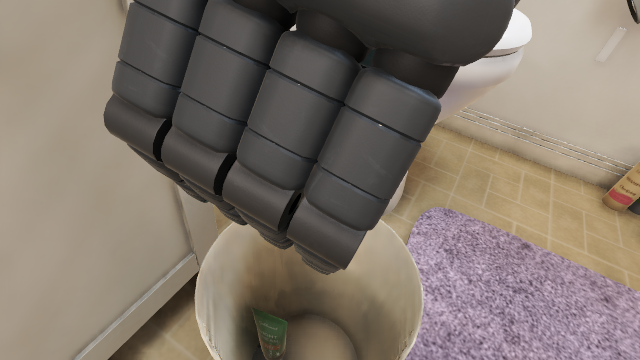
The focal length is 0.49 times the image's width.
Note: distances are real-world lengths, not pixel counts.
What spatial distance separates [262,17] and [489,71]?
423 millimetres

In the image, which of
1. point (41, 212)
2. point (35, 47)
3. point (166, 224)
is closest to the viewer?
point (35, 47)

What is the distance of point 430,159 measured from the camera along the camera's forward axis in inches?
35.81

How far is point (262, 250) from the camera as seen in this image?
41.5 cm

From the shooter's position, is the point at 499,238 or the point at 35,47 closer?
the point at 35,47

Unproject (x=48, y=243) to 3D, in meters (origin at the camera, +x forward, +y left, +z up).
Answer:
(0.265, 0.224, -0.052)

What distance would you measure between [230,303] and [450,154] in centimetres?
77.0

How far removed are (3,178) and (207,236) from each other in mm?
260

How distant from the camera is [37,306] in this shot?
0.920ft

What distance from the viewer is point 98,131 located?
0.856 feet

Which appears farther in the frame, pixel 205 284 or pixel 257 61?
pixel 205 284

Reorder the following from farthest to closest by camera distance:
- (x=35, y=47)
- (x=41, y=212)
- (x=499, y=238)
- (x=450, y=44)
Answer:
(x=499, y=238) → (x=41, y=212) → (x=35, y=47) → (x=450, y=44)

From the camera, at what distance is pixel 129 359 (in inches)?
18.65

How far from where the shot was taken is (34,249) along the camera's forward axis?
10.10 inches

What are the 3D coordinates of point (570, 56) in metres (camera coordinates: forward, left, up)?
(0.784, -0.612, 0.302)

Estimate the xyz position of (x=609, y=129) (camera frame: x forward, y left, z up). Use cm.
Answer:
(82.6, -74.5, 13.0)

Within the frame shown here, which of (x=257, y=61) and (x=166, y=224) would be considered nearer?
(x=257, y=61)

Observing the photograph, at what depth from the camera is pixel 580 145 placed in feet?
2.884

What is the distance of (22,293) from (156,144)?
0.829ft

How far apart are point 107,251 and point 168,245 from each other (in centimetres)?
8.3

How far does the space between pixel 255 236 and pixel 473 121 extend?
0.842 meters

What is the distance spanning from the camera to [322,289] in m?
0.499

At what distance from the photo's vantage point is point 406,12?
0.079 meters
